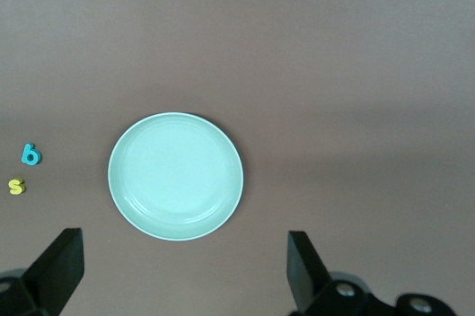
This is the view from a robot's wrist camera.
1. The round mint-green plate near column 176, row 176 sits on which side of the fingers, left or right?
left
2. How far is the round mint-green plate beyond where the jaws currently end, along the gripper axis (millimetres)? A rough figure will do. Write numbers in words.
three hundred fifty-six millimetres
